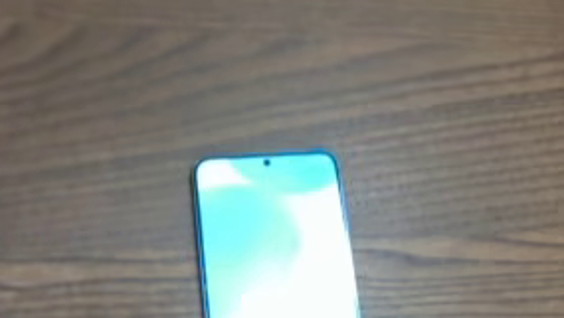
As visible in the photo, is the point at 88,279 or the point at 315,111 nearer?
the point at 88,279

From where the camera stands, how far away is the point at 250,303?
31.5cm

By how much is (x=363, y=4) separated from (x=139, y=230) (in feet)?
0.604

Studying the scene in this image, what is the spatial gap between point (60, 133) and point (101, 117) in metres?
0.021

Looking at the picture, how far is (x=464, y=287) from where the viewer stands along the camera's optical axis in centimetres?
34.1

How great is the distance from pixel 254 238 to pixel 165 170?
0.057 m

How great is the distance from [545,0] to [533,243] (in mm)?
166

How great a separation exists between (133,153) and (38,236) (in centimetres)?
6.0

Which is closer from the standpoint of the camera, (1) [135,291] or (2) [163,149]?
(1) [135,291]

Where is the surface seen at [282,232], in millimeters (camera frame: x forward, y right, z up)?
(328, 1, -37)

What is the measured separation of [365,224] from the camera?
0.345m

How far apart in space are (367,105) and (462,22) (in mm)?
88

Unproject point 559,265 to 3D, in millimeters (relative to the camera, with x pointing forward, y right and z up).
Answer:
(354, 161, -62)

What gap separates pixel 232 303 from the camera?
0.314 meters

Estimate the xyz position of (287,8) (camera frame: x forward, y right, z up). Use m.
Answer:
(0.380, 0.005, 0.086)

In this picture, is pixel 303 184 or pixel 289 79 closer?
pixel 303 184

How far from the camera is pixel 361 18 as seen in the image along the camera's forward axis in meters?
0.385

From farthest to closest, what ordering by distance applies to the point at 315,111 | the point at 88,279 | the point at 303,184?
1. the point at 315,111
2. the point at 303,184
3. the point at 88,279

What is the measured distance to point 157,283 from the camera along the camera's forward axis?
320mm

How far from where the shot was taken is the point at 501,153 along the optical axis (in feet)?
1.219

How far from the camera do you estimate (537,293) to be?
34.7 centimetres

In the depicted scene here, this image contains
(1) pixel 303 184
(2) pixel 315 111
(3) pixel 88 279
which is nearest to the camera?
(3) pixel 88 279

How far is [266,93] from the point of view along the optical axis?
36.1 centimetres
